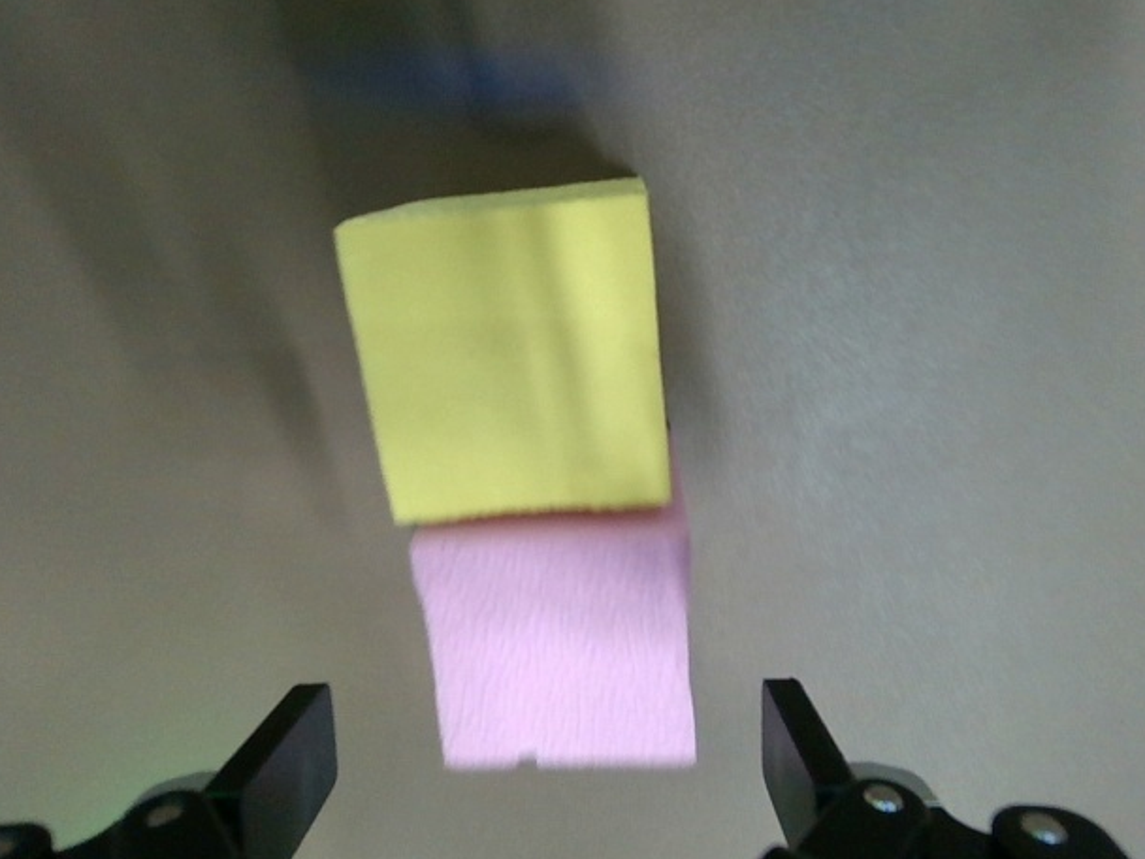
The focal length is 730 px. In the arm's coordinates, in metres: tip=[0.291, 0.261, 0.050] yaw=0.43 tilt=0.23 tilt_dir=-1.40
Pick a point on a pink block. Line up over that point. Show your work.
Pink block: pixel (552, 611)
Where the gripper would land: (549, 690)
Gap right in the picture ≈ 0.001 m
Gap up in the picture ≈ 0.025 m
Picture right, in the arm's axes = (cos(yaw), sin(yaw)) = (cos(0.43), sin(0.43)) = (0.909, 0.417)
Picture up, in the arm's axes = (-sin(yaw), cos(yaw)) = (-0.417, 0.909)
Move = gap right × picture right + gap up × picture up = 0.001 × (0.909, 0.417) + 0.025 × (-0.417, 0.909) = (-0.010, 0.023) m
Target = tip + move = (0.291, 0.261) + (-0.010, 0.023) = (0.281, 0.284) m
Length of the move = √((-0.010)² + 0.023²) = 0.025 m
Lined up to begin with (within 0.02 m)? 0.025 ≥ 0.02, so no
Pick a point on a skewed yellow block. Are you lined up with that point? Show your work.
Skewed yellow block: pixel (503, 307)
Where the gripper would land: (549, 690)
Gap right in the picture ≈ -0.005 m
Gap up in the picture ≈ 0.087 m
Picture right, in the arm's axes = (cos(yaw), sin(yaw)) = (cos(0.43), sin(0.43)) = (0.909, 0.417)
Picture up, in the arm's axes = (-sin(yaw), cos(yaw)) = (-0.417, 0.909)
Move = gap right × picture right + gap up × picture up = -0.005 × (0.909, 0.417) + 0.087 × (-0.417, 0.909) = (-0.041, 0.077) m
Target = tip + move = (0.291, 0.261) + (-0.041, 0.077) = (0.250, 0.338) m
Length of the move = √((-0.041)² + 0.077²) = 0.087 m
Lined up (within 0.02 m)? 0.087 ≥ 0.02, so no
